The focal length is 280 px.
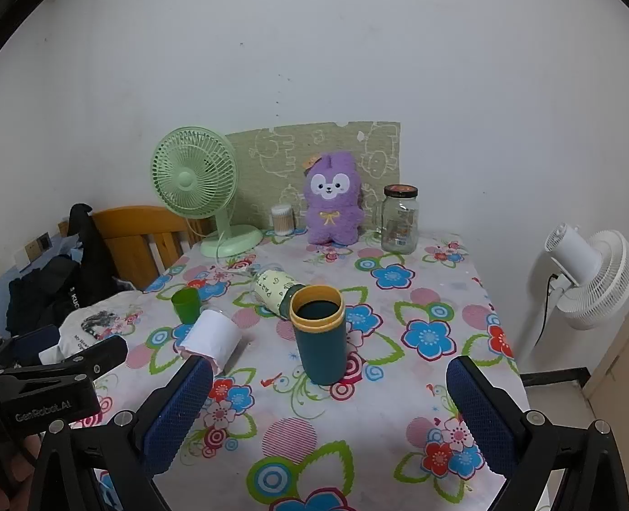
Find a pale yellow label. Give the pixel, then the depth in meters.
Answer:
[274, 290], 0.406 meters

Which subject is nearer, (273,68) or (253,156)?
(273,68)

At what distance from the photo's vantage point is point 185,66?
0.612m

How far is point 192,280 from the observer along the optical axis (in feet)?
1.877

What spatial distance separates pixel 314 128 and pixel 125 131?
2.189 ft

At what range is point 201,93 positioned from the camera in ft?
2.121

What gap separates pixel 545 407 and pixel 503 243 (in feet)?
2.785

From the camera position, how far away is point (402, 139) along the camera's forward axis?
613 millimetres

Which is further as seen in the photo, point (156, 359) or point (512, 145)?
point (512, 145)

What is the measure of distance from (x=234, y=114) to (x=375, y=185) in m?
0.421

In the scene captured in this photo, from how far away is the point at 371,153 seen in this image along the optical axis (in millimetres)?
646

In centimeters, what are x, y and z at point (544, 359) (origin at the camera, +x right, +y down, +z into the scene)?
(96.1, 41.6, 80.8)

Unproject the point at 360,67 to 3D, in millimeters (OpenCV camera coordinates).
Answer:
(102, -454, 553)

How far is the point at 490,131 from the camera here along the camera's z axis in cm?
54.5

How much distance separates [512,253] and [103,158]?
1430mm

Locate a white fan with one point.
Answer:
(591, 276)

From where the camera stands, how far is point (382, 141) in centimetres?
62.7

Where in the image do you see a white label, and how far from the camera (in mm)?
(209, 337), 324 mm

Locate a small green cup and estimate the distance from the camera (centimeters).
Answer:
(186,304), 42.0 centimeters

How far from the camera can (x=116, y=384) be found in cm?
31.5

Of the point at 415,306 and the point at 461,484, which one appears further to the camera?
the point at 415,306
